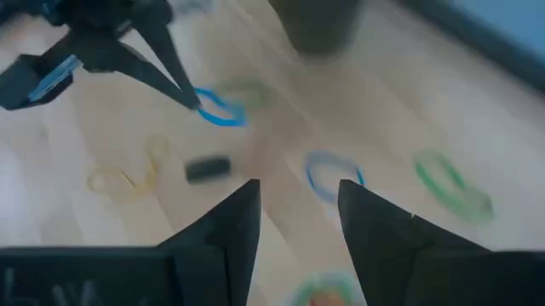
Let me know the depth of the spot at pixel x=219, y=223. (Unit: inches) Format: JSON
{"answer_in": 2.8}
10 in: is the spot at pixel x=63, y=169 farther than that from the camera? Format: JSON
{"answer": true}
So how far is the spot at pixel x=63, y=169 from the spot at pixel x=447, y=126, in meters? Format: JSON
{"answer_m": 0.458}
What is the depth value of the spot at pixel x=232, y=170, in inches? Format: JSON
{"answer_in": 12.2}
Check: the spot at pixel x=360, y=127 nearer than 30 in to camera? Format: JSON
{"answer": true}
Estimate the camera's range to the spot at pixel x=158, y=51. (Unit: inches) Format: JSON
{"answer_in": 8.0}
